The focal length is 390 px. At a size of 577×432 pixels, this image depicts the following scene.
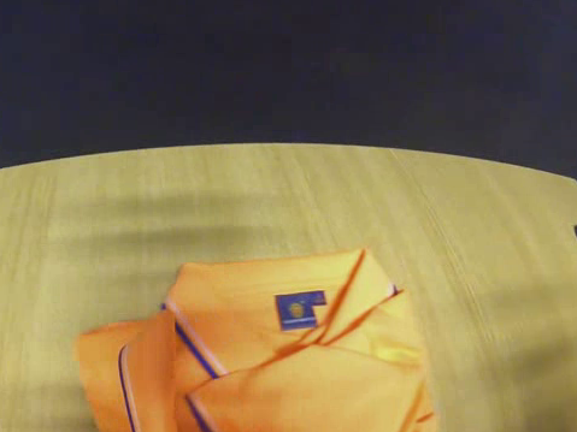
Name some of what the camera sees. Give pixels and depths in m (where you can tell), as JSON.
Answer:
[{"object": "sleeve", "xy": [122, 389]}, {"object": "orange shirt", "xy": [325, 426], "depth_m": 0.214}]

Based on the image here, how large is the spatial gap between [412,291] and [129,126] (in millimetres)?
312

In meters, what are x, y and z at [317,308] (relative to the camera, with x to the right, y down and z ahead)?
(0.023, 0.075, 0.277)

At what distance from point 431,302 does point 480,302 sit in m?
0.06

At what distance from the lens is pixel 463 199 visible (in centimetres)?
43.1

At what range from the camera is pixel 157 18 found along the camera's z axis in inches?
10.69

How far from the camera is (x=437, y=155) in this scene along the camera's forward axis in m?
0.49

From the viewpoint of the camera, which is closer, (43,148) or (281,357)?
(281,357)

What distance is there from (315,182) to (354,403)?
0.769 feet

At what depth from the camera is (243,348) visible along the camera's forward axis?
0.804ft

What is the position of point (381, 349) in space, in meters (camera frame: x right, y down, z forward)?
(0.073, 0.103, 0.262)

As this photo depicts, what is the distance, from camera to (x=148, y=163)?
0.37 m

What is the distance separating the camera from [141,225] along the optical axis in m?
0.30

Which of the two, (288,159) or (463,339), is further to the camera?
(288,159)

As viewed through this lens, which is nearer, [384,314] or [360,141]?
[384,314]

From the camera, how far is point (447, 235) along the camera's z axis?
0.38 meters

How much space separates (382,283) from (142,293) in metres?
0.19

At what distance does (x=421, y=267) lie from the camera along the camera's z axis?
332 mm
